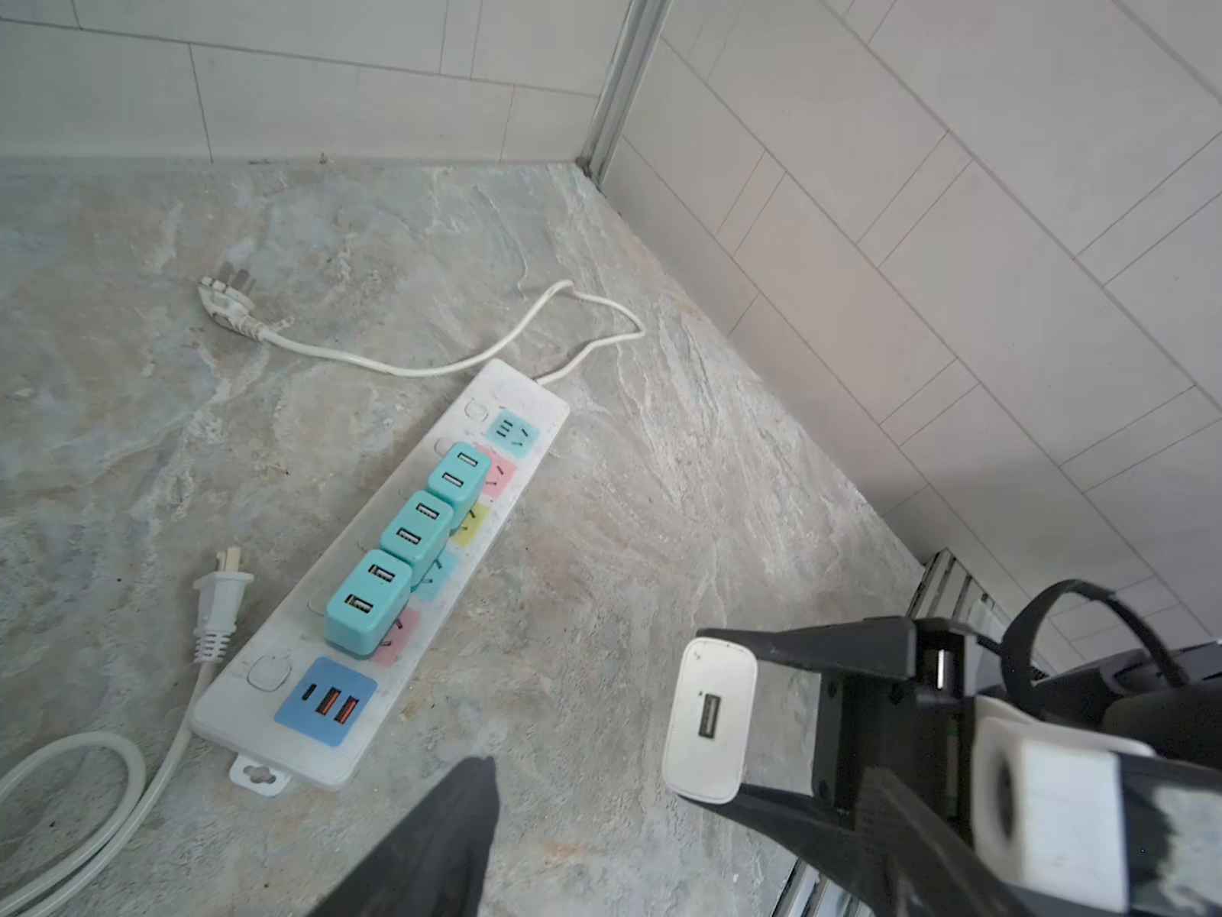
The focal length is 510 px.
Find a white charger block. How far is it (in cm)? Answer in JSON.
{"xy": [705, 750], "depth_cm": 17.0}
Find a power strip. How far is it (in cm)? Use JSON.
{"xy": [287, 676], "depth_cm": 26.6}
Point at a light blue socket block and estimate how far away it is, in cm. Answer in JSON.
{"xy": [369, 600], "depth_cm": 26.2}
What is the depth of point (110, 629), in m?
0.261
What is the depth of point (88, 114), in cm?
38.0
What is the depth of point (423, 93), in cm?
53.1
